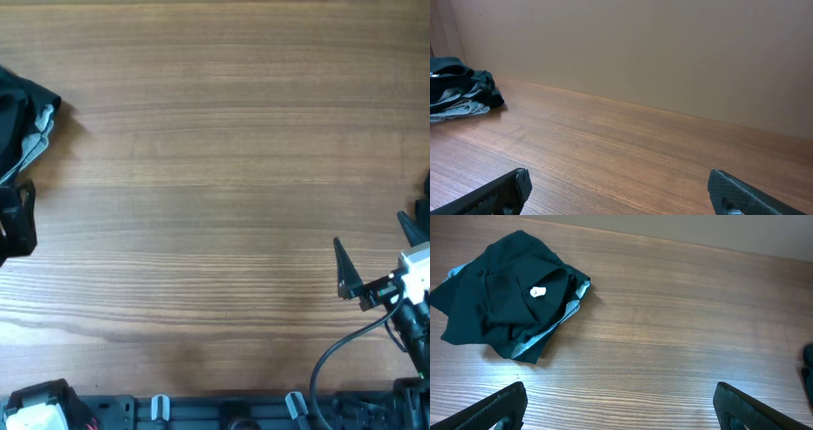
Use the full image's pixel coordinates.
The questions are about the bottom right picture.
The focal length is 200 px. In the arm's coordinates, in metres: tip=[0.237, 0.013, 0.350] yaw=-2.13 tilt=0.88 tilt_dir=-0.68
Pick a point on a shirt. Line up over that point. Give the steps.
Shirt: at (508, 299)
Where the gripper would land: (596, 404)
Error right in the image ≈ -0.178 m
Error up in the image ≈ 0.179 m
Image right, in the arm's axes = (cos(yaw), sin(yaw)) = (cos(-2.13), sin(-2.13)) = (-0.531, -0.848)
Image up, in the arm's axes = (-sin(yaw), cos(yaw)) = (0.848, -0.531)
Move = error right × image right + error up × image up = -0.178 × (-0.531, -0.848) + 0.179 × (0.848, -0.531) = (0.246, 0.056) m
New position = tip + move = (0.237, 0.013) + (0.246, 0.056) = (0.483, 0.069) m
Distance to move = √(0.246² + 0.056²) = 0.252 m
Lined up before the move (within 0.02 m)? 0.252 ≥ 0.02, so no
